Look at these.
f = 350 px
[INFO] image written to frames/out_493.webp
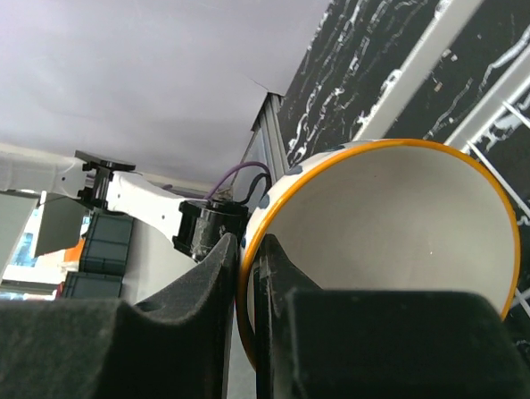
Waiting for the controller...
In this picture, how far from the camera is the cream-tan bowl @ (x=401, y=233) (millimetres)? 169 mm
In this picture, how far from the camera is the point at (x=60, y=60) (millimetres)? 613 mm
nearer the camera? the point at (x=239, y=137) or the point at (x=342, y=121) the point at (x=342, y=121)
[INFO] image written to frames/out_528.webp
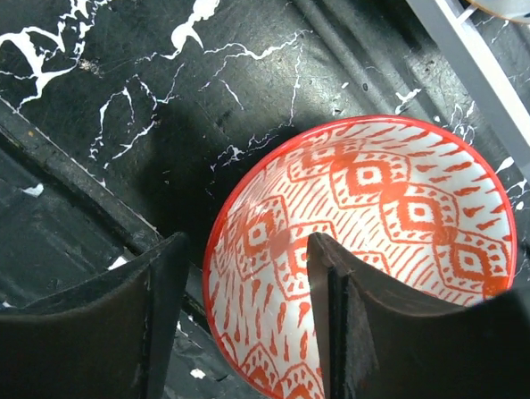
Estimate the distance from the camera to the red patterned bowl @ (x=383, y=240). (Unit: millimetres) 170 mm
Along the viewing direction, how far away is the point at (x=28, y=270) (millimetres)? 170 mm
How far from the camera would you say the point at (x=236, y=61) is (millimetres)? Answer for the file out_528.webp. 156 mm
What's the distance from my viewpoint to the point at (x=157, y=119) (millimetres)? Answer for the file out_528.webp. 158 mm
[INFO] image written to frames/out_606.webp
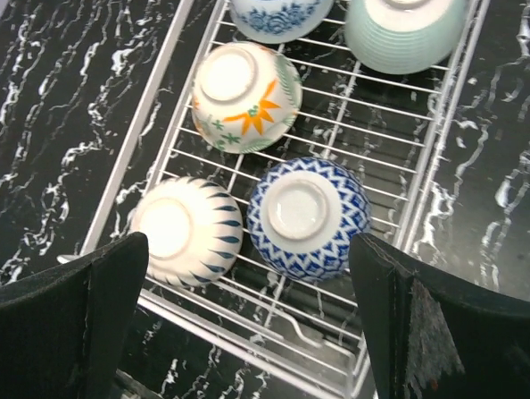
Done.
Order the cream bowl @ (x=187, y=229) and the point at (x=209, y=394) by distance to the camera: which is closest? the cream bowl @ (x=187, y=229)
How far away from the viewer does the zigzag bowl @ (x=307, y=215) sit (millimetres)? 279 mm
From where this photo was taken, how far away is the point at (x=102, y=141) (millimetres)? 468 mm
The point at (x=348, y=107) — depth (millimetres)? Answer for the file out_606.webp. 390 mm
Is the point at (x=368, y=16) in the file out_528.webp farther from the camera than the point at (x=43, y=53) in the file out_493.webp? no
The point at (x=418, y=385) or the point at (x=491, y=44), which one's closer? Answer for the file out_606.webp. the point at (x=418, y=385)
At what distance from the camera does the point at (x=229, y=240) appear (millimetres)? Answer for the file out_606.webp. 322 mm
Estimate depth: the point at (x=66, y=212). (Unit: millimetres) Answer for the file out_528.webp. 166 mm
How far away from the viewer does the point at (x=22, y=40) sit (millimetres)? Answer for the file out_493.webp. 583 mm
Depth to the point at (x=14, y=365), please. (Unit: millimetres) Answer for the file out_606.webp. 68 mm
